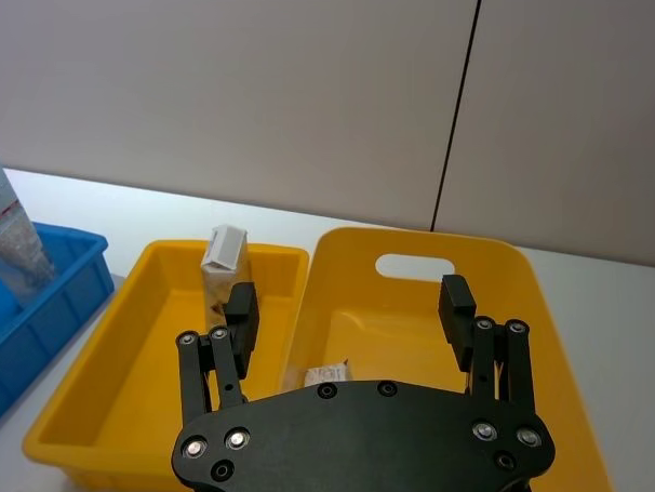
Input: Check which of the carton at (329, 373) and the spot at pixel (452, 35) is farther from the camera. If it isn't there, say 'null'.
Output: the spot at pixel (452, 35)
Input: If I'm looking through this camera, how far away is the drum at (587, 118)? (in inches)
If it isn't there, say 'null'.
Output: null
Input: Looking at this photo, what's the depth of the basket at (493, 282)? (in inches)
If it isn't there, say 'null'.
Output: 17.3 inches
